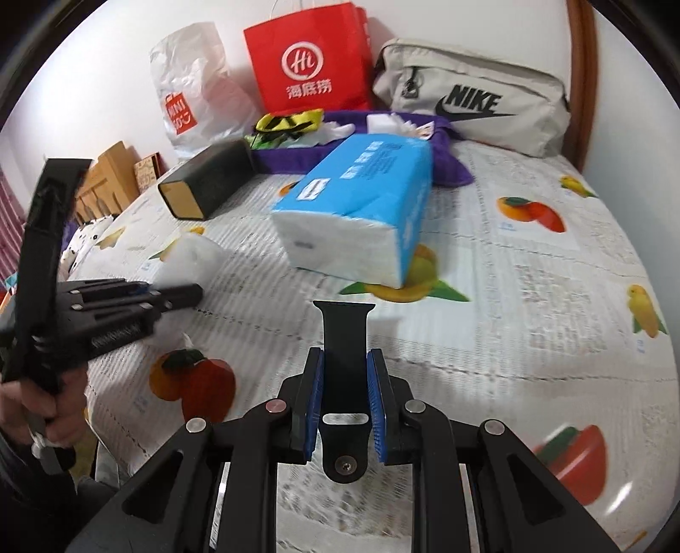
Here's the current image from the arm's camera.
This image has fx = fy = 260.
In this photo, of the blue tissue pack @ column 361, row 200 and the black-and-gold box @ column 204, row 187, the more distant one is the black-and-gold box.
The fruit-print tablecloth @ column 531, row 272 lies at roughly 171 mm from the camera.
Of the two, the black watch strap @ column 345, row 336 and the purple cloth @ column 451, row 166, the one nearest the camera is the black watch strap.
